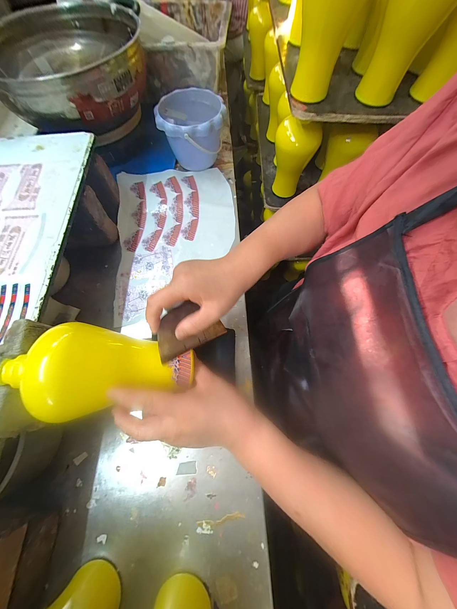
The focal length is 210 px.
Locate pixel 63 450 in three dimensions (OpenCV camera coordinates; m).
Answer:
(-0.254, 0.225, 0.321)

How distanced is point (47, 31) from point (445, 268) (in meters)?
0.956

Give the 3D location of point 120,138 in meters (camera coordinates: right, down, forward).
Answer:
(-0.267, -0.411, 0.516)

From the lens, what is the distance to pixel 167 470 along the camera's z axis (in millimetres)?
314

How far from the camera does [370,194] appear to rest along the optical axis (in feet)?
0.711

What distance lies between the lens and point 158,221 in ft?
1.619

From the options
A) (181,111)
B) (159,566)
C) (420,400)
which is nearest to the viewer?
(420,400)

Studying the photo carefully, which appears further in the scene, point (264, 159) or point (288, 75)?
point (264, 159)

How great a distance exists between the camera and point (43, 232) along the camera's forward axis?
318 millimetres

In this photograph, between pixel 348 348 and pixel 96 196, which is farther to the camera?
pixel 96 196

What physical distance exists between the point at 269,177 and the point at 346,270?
57.3cm

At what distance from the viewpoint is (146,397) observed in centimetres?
22.2

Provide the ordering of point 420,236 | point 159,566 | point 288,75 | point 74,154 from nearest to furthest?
point 420,236 → point 159,566 → point 74,154 → point 288,75

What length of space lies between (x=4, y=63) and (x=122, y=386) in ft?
2.716

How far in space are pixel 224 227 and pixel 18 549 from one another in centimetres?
56.3

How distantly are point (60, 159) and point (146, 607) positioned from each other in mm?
678

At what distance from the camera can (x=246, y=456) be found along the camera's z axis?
0.771ft

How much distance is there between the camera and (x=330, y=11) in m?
0.306

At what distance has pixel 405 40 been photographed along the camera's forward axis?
1.034 feet

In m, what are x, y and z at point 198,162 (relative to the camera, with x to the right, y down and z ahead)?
(-0.077, -0.359, 0.527)

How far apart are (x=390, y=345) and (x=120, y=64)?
0.653 m

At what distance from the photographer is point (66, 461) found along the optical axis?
12.56 inches

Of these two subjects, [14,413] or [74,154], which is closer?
[14,413]
